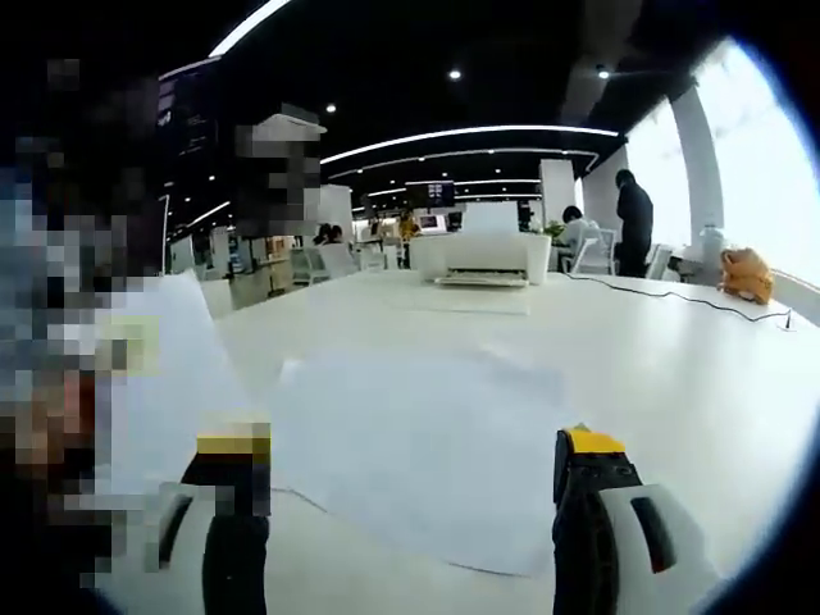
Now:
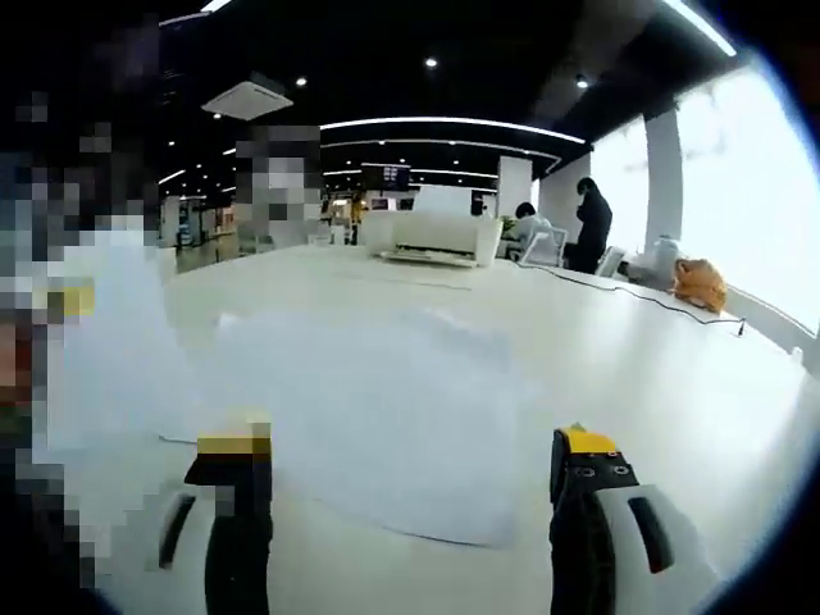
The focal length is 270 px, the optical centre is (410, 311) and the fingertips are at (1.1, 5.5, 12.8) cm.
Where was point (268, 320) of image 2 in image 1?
[329, 362]
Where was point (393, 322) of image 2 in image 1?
[448, 361]
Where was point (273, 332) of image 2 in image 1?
[334, 377]
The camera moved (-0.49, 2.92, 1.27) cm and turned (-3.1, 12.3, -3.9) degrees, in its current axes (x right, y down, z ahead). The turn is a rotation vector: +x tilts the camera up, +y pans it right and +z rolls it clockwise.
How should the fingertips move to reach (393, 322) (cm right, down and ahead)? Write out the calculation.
Same point in image 1: (448, 361)
Lens distortion: small
Without the rotation = (448, 361) rotated by (3.1, -12.3, 3.9) degrees = (387, 346)
Disparity in y = 346 - 322 = 24 px
Pixels from centre = 346 - 311 = 35 px
Depth = (focal length * move down - pixels from centre * move ahead) / disparity = (270 * 2.92 - 35 * 1.27) / 24 = (788.4 - 44.45) / 24 = 743.95 / 24 = 31.0 cm
Right of the camera = (x - centre x) * depth / focal length = (393 - 410) * 31.0 / 270 = -2.0 cm
Down from the camera = (y - centre y) * depth / focal length = (322 - 311) * 31.0 / 270 = 1.3 cm
Offset = (right, down, depth) - fingertips = (-2.0, 1.3, 31.0) - (1.1, 5.5, 12.8) = (-3.1, -4.2, 18.2) cm
Between the fingers? no
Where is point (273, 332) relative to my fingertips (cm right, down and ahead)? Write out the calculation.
Same point in image 1: (334, 377)
Lens distortion: small
Without the rotation = (334, 377) rotated by (3.1, -12.3, 3.9) degrees = (263, 359)
Disparity in y = 359 - 332 = 27 px
Pixels from centre = 359 - 311 = 48 px
Depth = (focal length * move down - pixels from centre * move ahead) / disparity = (270 * 2.92 - 48 * 1.27) / 27 = (788.4 - 60.96) / 27 = 727.44 / 27 = 26.9 cm
Right of the camera: about -15.1 cm
Down from the camera: about 2.3 cm
Offset = (right, down, depth) - fingertips = (-15.1, 2.3, 26.9) - (1.1, 5.5, 12.8) = (-16.2, -3.2, 14.1) cm
Between the fingers? no
